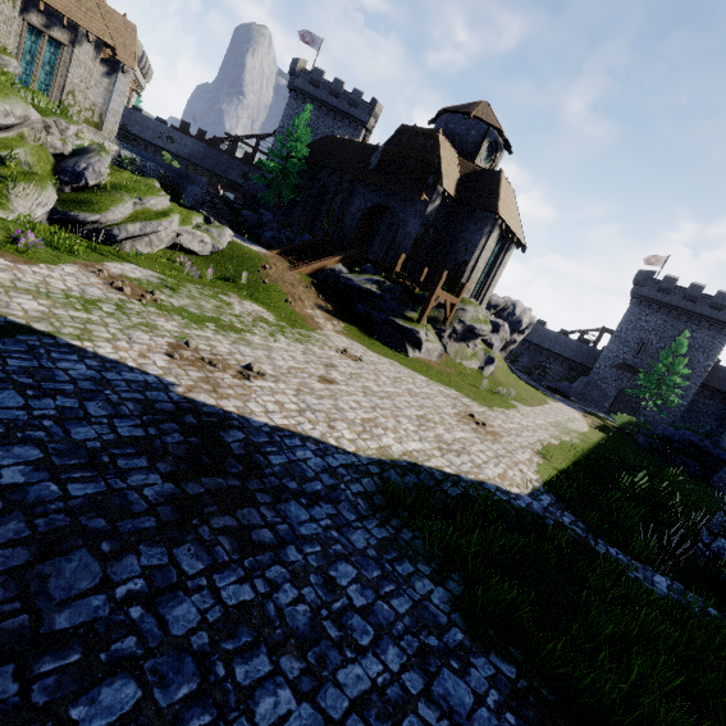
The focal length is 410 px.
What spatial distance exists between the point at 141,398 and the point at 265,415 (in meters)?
2.20

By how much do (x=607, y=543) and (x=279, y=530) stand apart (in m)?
8.77

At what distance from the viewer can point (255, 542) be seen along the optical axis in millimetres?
4846

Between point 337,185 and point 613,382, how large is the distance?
3983 centimetres

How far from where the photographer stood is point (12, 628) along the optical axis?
305cm

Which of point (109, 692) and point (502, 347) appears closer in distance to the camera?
point (109, 692)

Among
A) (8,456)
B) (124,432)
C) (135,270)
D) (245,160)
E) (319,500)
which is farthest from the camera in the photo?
(245,160)

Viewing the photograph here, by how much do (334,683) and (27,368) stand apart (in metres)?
5.71

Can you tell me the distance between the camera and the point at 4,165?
1345 centimetres

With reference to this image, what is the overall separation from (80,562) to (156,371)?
14.2 ft

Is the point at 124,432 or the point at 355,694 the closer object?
the point at 355,694

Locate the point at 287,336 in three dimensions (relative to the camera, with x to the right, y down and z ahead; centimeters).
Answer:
(-273, -98, 1468)

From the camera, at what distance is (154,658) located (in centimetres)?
330

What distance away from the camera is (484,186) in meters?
27.7

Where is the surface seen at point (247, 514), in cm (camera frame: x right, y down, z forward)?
(-146, 191, 518)

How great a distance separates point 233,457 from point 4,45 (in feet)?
108

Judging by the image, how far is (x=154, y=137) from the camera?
49999 millimetres

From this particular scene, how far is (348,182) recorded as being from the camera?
33729 millimetres

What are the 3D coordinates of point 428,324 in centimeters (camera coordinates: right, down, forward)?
(385, -231, 2435)

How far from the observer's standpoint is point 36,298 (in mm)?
8192

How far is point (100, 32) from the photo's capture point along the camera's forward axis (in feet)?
87.3

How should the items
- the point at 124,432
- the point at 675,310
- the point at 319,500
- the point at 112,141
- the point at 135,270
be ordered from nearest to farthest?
the point at 124,432
the point at 319,500
the point at 135,270
the point at 112,141
the point at 675,310
